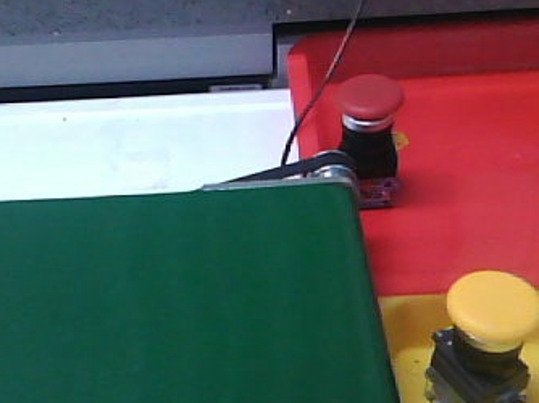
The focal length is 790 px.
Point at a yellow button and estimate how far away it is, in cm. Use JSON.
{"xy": [491, 303], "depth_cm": 32.7}
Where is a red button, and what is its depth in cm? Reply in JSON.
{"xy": [370, 95], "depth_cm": 43.9}
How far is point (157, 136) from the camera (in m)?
0.561
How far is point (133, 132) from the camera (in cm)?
56.5
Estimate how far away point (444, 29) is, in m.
0.552
